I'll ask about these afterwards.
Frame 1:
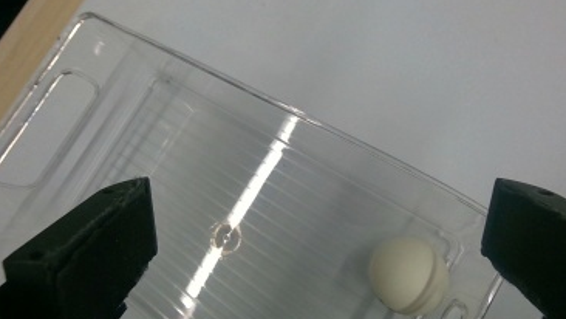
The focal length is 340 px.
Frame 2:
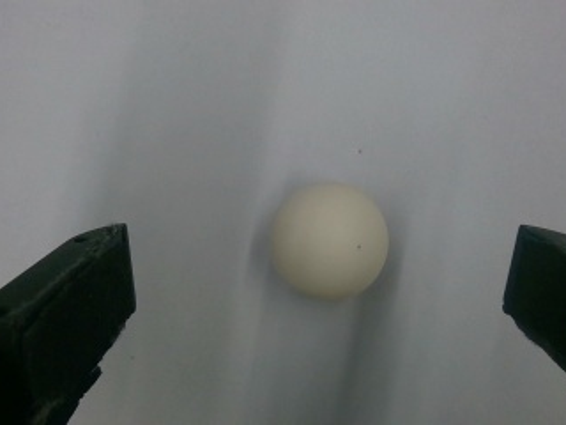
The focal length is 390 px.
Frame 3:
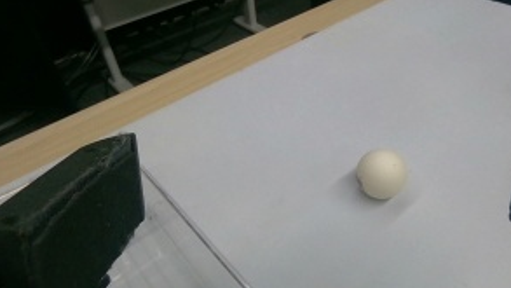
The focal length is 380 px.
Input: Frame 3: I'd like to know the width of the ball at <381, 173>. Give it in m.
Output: 0.044 metres
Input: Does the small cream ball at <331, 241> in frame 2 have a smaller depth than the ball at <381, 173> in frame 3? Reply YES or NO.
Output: YES
